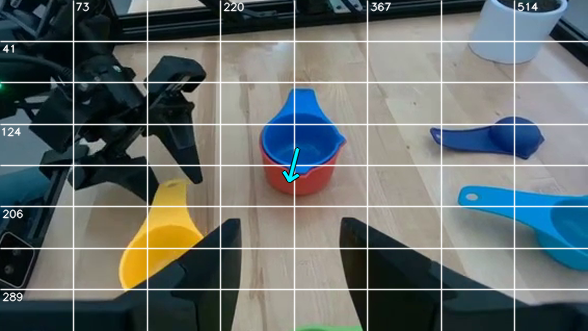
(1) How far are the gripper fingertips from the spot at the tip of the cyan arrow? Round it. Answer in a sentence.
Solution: The distance from the fingertips to the spot at the tip of the cyan arrow is 9 inches.
